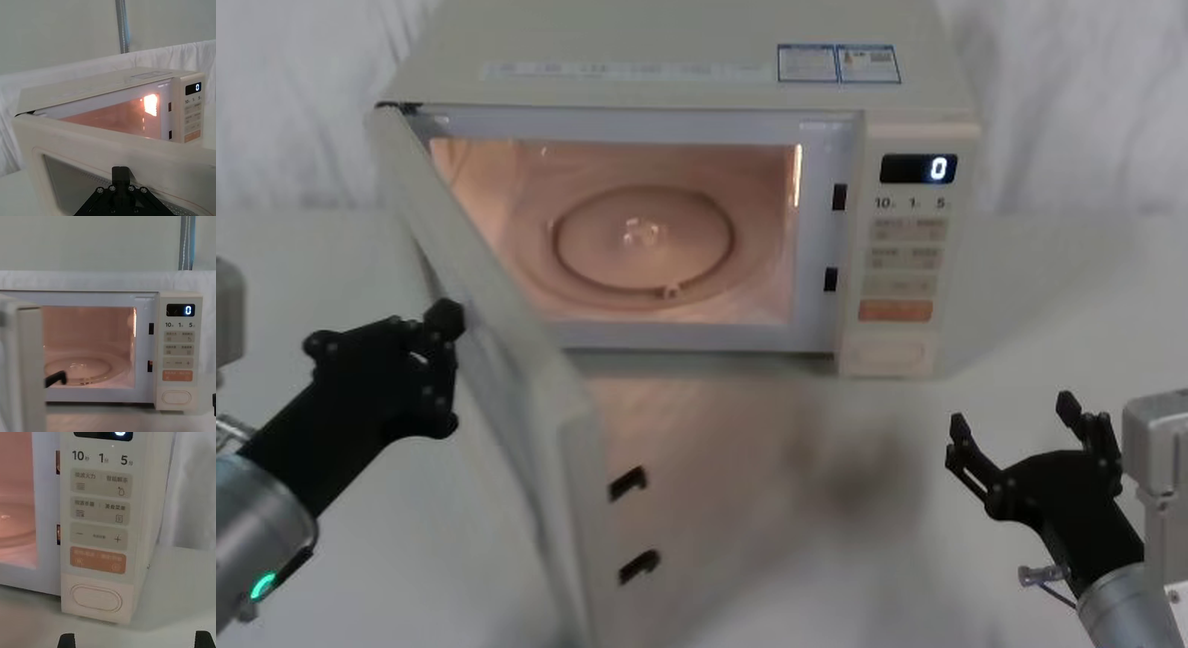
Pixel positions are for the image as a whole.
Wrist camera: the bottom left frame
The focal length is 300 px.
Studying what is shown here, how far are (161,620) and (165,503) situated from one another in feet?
1.050

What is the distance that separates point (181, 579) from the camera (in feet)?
1.479

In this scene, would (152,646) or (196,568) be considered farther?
(196,568)

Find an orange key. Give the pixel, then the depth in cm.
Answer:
(98, 560), 30.6 cm

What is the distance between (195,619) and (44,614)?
0.605 feet

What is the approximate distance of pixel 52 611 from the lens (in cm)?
36.7

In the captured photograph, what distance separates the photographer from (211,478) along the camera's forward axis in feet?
1.911

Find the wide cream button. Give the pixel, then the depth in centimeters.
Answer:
[97, 599], 32.6 centimeters

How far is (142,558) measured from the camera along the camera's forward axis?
1.076 ft

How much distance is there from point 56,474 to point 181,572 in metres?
0.274

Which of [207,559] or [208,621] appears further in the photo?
[207,559]

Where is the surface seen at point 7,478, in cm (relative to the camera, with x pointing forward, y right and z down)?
(62.7, -20.7, -12.6)

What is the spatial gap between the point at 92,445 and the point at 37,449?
0.173ft

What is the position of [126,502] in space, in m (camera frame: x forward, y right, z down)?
(0.276, 0.017, -0.034)

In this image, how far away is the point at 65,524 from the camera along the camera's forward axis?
0.299m

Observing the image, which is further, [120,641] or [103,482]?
[120,641]

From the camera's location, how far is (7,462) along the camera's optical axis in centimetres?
61.2

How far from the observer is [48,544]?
314 millimetres

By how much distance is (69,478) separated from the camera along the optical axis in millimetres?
280
